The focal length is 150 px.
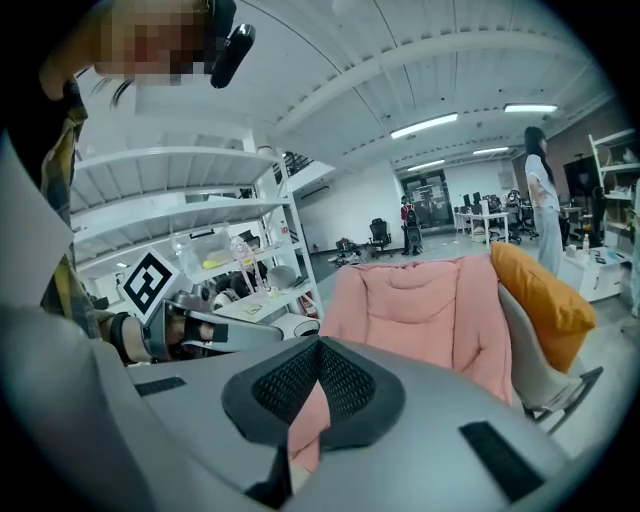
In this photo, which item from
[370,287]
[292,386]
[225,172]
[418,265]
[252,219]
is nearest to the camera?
[292,386]

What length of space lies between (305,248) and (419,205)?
4.982 m

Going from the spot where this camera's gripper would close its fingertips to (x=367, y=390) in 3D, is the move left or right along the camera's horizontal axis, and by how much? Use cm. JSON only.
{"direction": "right", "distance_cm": 3.0}

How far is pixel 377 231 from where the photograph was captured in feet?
13.853

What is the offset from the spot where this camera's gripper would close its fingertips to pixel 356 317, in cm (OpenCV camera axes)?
(15.8, 17.9, 48.4)

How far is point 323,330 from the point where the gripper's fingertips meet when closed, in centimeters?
51.7

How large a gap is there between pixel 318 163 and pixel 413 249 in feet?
11.108

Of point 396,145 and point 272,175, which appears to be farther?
point 396,145

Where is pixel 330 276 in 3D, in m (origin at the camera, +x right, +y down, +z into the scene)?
(0.197, 0.288, 2.769)

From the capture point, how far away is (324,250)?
18.171 ft

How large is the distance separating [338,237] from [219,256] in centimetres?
450.4

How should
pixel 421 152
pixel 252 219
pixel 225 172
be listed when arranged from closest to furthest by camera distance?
1. pixel 225 172
2. pixel 252 219
3. pixel 421 152

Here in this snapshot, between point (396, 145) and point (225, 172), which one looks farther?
point (396, 145)

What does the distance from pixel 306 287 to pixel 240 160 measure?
4.238ft

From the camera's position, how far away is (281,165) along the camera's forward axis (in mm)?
1300

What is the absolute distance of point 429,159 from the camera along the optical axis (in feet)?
11.302

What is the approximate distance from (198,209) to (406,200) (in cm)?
423.0

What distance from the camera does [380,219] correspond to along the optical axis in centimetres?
419.1

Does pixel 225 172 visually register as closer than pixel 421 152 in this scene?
Yes

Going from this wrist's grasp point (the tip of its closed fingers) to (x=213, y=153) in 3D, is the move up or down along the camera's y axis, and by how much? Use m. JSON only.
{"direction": "up", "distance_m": 0.834}

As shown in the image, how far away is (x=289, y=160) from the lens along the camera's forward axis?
4.220 m

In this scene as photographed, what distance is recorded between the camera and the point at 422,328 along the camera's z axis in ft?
1.557

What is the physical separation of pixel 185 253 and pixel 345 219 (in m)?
4.577

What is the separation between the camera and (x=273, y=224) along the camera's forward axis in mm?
1638

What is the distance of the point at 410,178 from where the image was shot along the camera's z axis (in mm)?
4387

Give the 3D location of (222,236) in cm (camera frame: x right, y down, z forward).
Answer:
(-70.1, -17.7, 97.3)

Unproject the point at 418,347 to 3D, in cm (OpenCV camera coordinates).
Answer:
(36.5, 32.1, 45.6)
